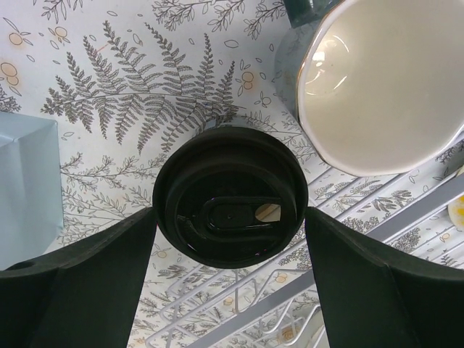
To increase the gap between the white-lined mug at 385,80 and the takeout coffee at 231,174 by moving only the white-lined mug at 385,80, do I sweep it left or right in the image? right
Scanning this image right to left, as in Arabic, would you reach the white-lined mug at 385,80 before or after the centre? before
